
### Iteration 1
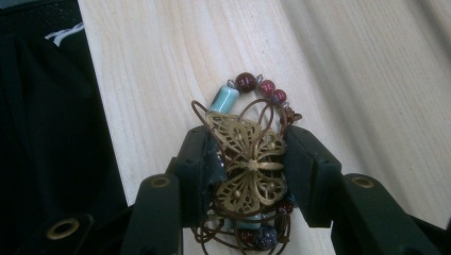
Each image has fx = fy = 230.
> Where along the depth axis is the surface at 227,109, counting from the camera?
Approximately 9.1 cm.
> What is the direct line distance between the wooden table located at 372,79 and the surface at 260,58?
I get 6.0 cm.
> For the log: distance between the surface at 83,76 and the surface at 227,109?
Looks like 17.6 cm.

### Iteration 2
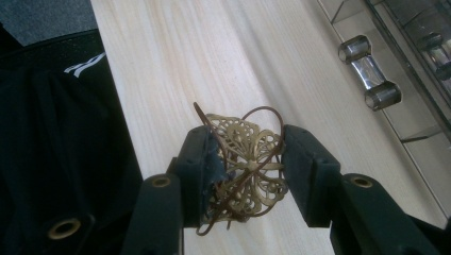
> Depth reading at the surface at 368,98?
Around 10.3 cm.
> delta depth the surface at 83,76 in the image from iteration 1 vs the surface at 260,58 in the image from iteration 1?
The gap is 8.5 cm.
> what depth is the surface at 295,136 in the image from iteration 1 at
Roughly 8.4 cm from the viewpoint.
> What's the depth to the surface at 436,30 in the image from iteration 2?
16.8 cm from the camera.
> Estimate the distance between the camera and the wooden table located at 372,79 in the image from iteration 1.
Estimated at 11.9 cm.
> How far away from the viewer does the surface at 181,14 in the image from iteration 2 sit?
Looks like 19.5 cm.
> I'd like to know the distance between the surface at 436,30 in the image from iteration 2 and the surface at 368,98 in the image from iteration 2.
Around 12.5 cm.
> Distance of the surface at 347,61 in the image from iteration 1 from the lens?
Looks like 12.1 cm.
